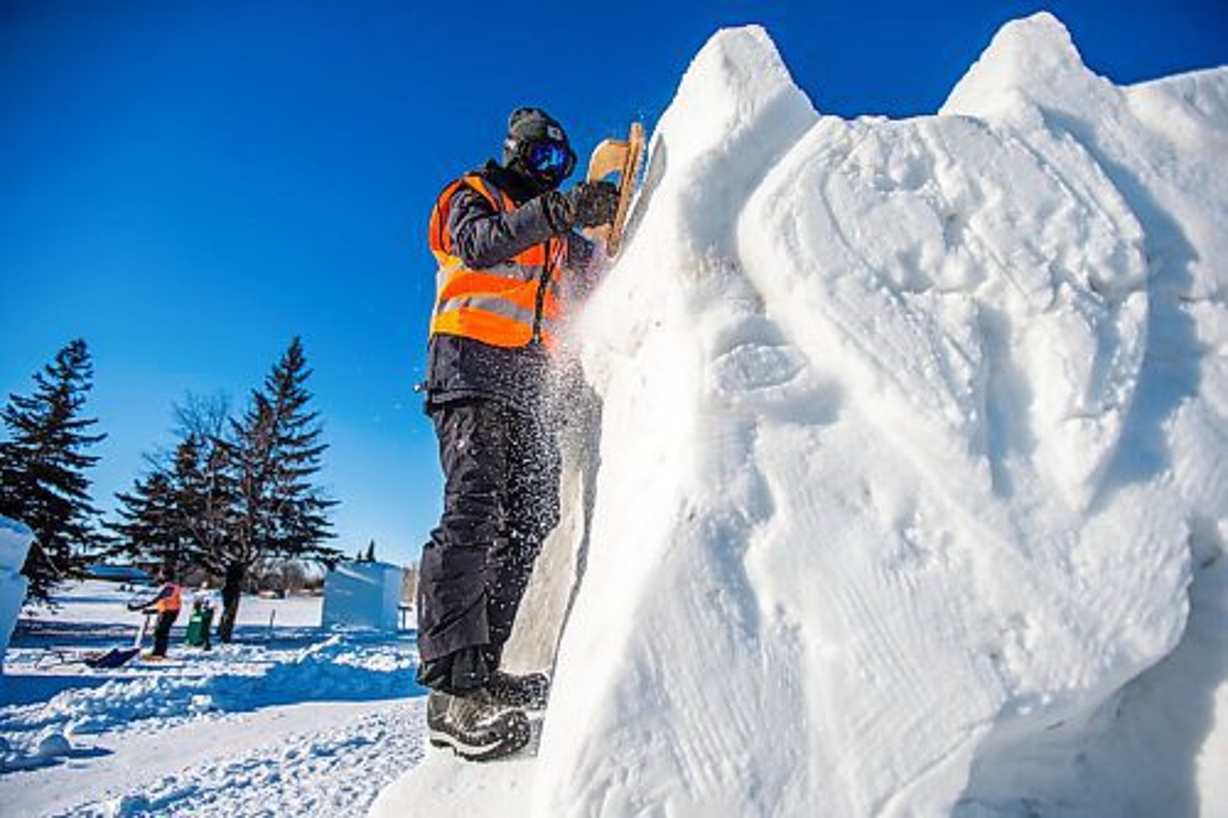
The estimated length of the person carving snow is 187 centimetres.
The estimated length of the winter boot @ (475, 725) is 26 centimetres.
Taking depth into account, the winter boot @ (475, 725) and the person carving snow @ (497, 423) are 81 centimetres apart.
